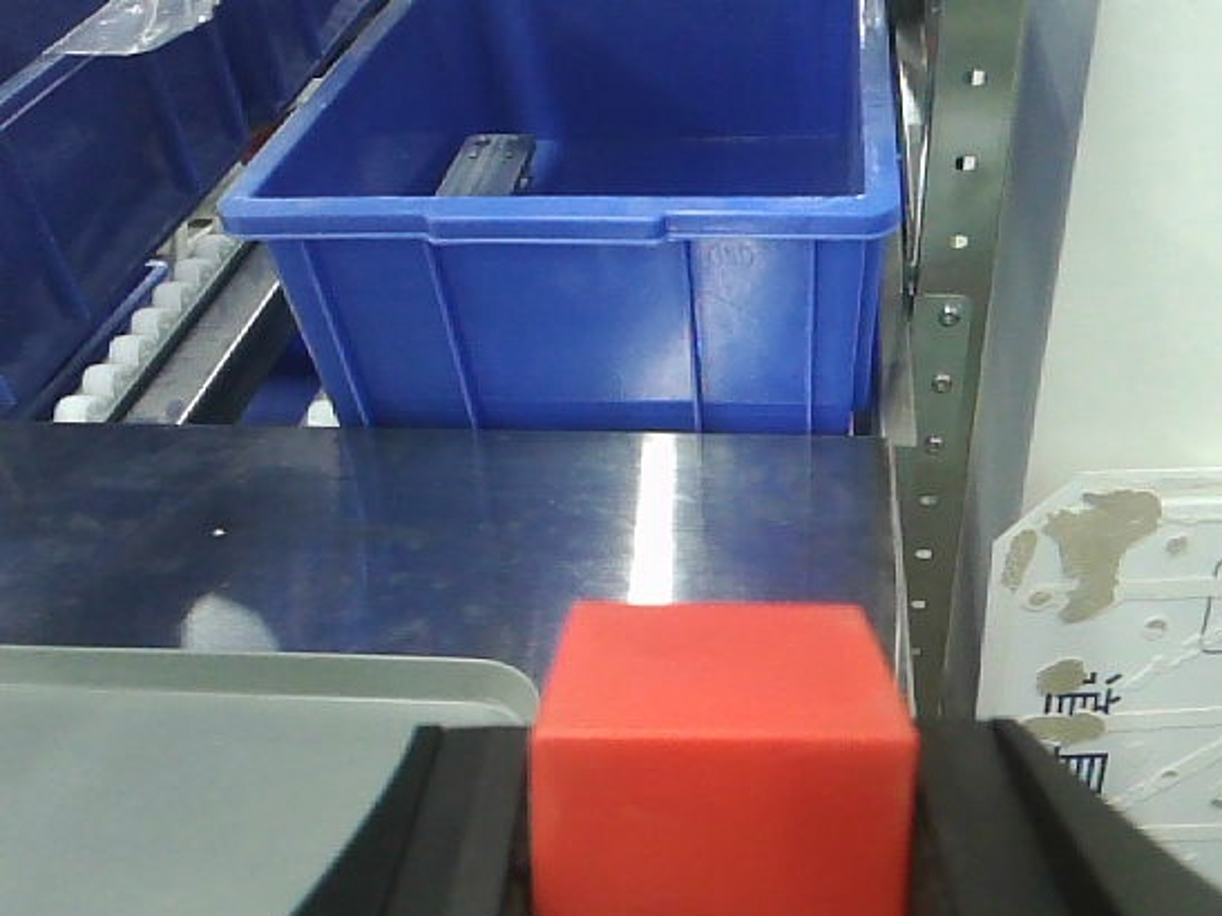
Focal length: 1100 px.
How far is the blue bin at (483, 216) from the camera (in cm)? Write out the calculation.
Real span ≈ 34.1 cm
Edges: (224, 216), (896, 216)
Span in pixels = 896 − 224 = 672 px
Depth = focal length × real span / span in pixels = 1100 × 34.1 / 672 = 55.8 cm
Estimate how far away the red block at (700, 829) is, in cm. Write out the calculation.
Real span ≈ 3.3 cm
Edges: (533, 826), (908, 834)
Span in pixels = √((908 − 533)² + (834 − 826)²) = 375 px
Depth = focal length × real span / span in pixels = 1100 × 3.3 / 375 = 9.7 cm
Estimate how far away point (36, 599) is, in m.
0.532
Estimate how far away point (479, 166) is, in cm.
87.6
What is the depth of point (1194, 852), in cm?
108.5
